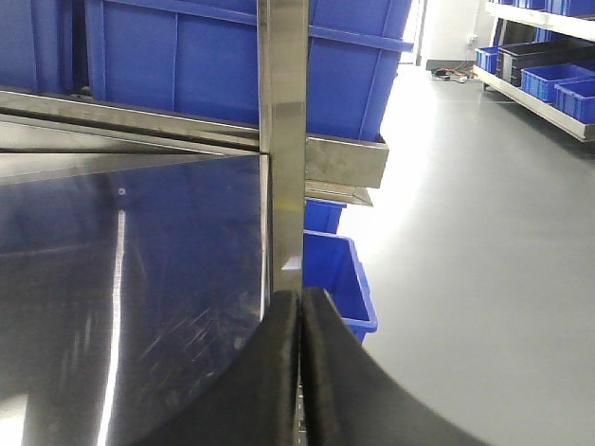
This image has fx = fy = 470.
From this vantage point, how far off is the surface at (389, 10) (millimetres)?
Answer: About 658 mm.
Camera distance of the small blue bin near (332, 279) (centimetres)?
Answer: About 131.3 cm.
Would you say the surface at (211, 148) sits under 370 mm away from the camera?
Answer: Nope.
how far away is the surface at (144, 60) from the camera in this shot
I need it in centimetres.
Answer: About 68.1 cm.
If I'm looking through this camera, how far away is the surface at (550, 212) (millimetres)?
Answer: About 2264 mm.
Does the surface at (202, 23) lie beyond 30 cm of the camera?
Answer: Yep.
